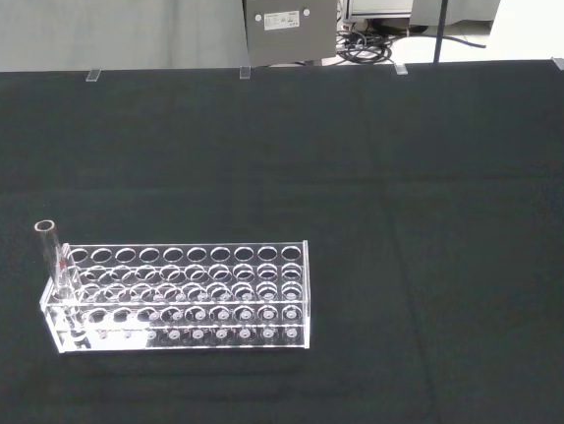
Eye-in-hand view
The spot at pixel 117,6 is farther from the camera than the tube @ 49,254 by 131.3 cm.
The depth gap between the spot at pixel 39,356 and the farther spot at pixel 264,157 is 25.6 cm.
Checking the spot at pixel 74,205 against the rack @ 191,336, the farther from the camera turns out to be the spot at pixel 74,205.
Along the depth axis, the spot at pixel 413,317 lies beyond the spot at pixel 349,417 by 8.7 cm.
